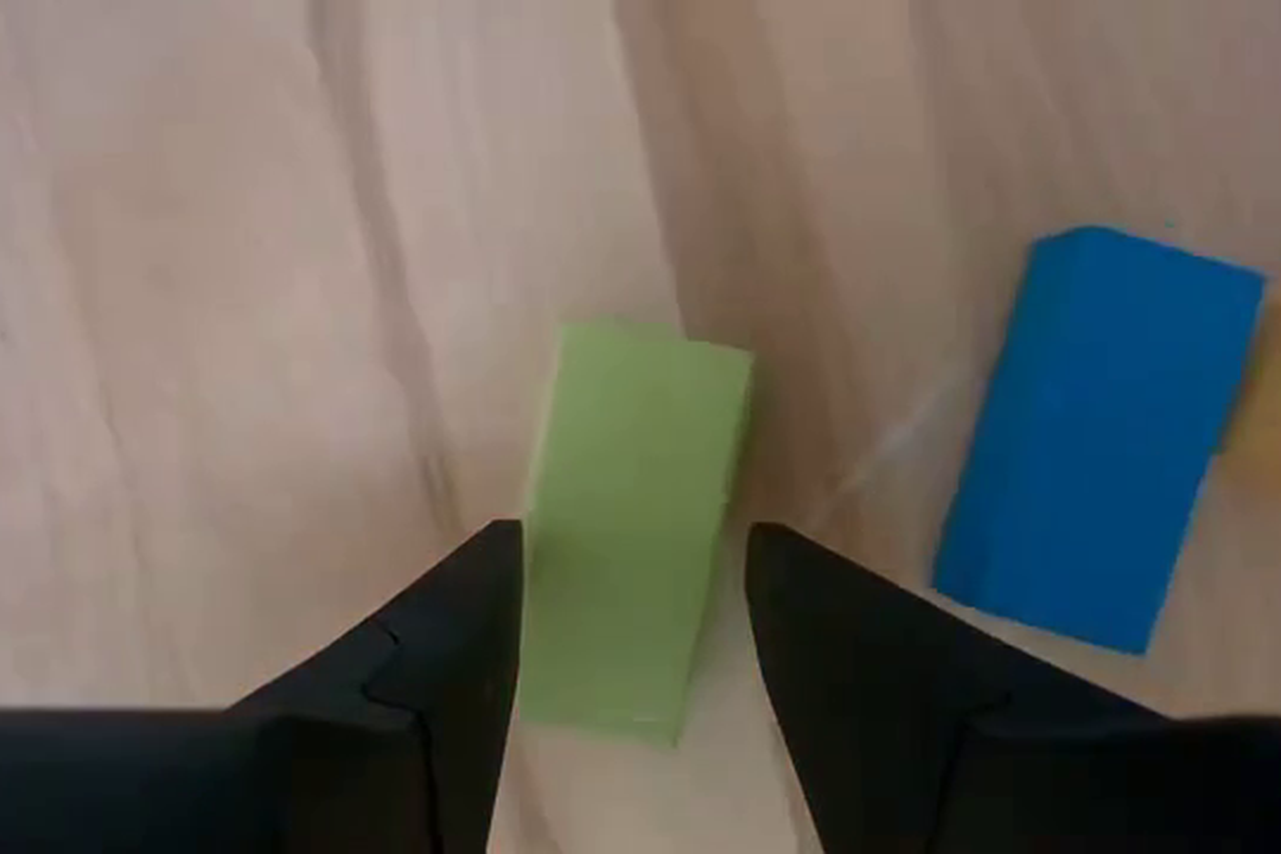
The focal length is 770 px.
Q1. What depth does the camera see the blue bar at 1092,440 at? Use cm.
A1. 11.3 cm

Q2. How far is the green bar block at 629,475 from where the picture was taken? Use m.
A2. 0.111 m

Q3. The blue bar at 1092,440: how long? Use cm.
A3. 5.9 cm

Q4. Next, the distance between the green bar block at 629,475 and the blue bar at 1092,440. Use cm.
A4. 6.9 cm

